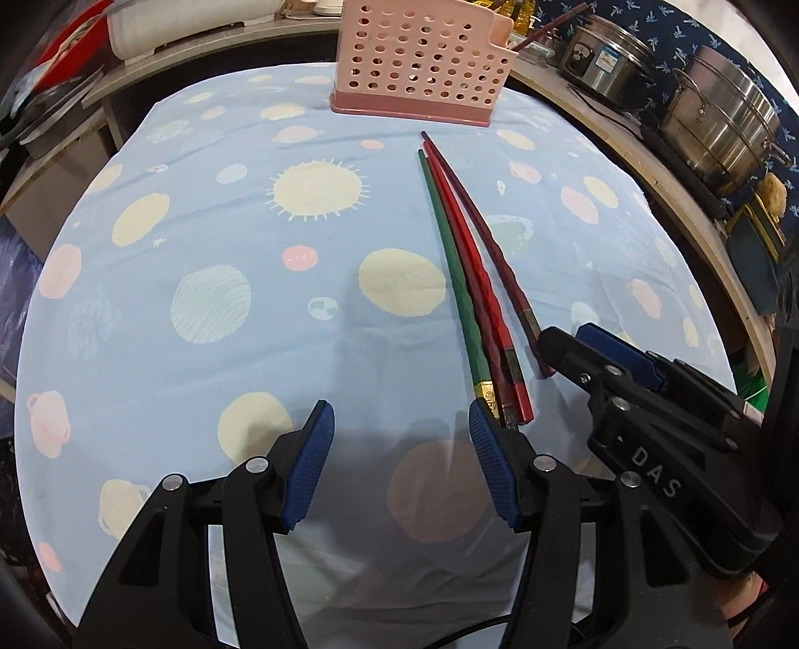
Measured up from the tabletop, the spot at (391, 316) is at 0.0 inches.
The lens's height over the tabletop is 5.2 inches.
